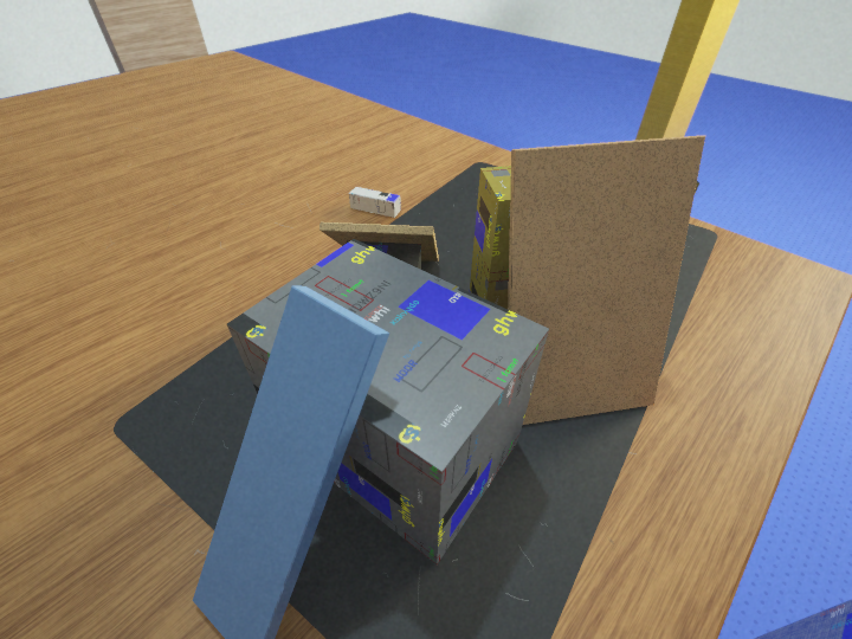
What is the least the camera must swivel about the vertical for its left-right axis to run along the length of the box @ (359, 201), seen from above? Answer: about 21 deg
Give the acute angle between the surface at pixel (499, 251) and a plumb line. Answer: about 0 deg
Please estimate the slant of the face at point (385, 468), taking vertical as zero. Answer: about 0 deg
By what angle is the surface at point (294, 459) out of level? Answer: about 53 deg
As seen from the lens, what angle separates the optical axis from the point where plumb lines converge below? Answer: about 45 deg
